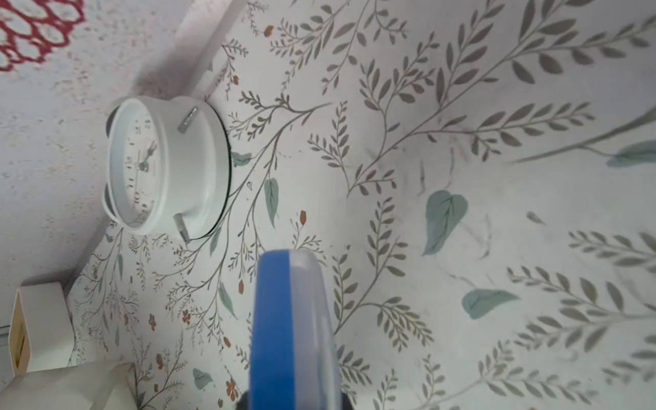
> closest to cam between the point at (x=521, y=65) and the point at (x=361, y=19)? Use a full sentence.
Of the point at (x=521, y=65) and the point at (x=361, y=19), the one in front from the camera's view is the point at (x=521, y=65).
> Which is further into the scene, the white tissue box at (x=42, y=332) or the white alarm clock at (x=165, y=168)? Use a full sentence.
Between the white tissue box at (x=42, y=332) and the white alarm clock at (x=165, y=168), the one lying at greater depth is the white tissue box.
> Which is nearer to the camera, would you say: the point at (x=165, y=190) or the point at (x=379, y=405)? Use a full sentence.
Between the point at (x=379, y=405) and the point at (x=165, y=190), the nearer to the camera turns out to be the point at (x=379, y=405).
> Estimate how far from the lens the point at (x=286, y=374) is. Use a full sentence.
The z-distance from the camera to the point at (x=286, y=374) is 7.6cm.
